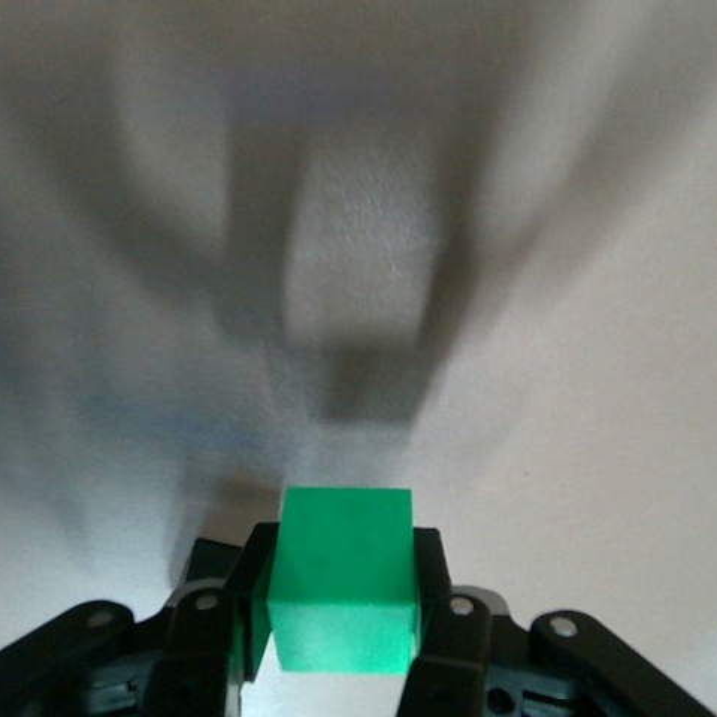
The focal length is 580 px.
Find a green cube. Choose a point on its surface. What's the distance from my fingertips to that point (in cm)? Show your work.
Where the fingertips would meet: at (346, 583), depth ≈ 16.4 cm
Green cube: at (344, 584), depth ≈ 12.4 cm
Forward = object depth − fingertip depth = 12.4 − 16.4 = -4.0 cm
Right of the fingertips ≈ 0.2 cm
Down from the fingertips ≈ -1.5 cm
Total distance = √(forward² + right² + down²) = √((-4.0)² + 0.2² + (-1.5)²) = 4.3 cm
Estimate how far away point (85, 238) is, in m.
0.14
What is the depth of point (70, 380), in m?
0.18
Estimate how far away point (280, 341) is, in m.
0.16
